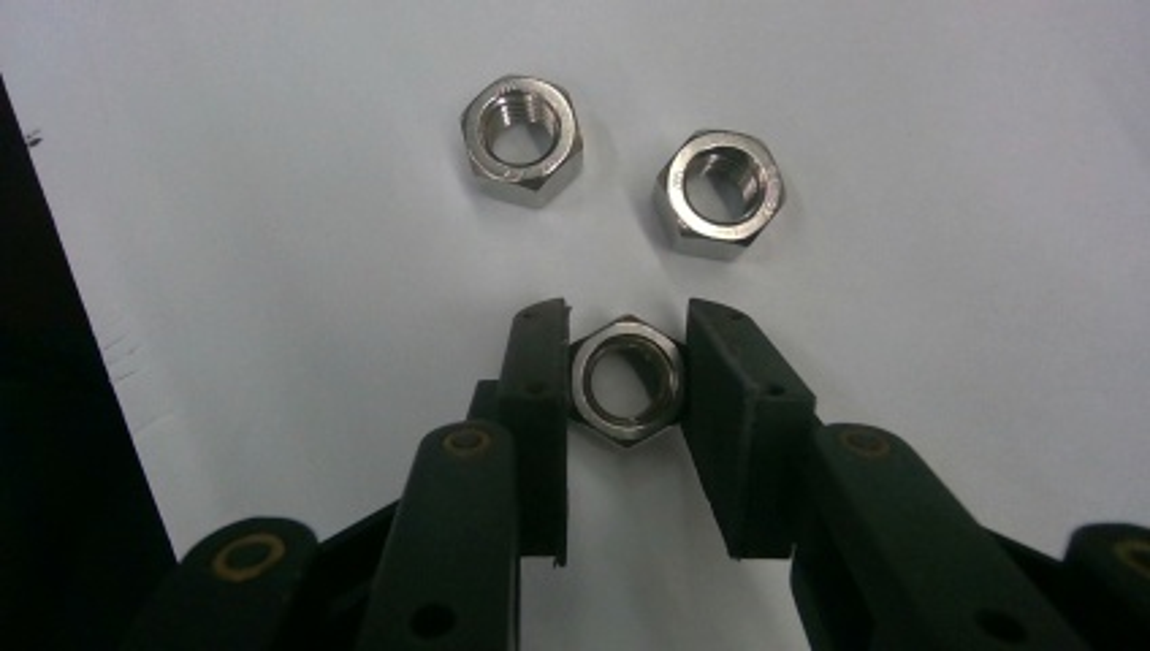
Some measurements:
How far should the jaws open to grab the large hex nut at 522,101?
2.0 centimetres
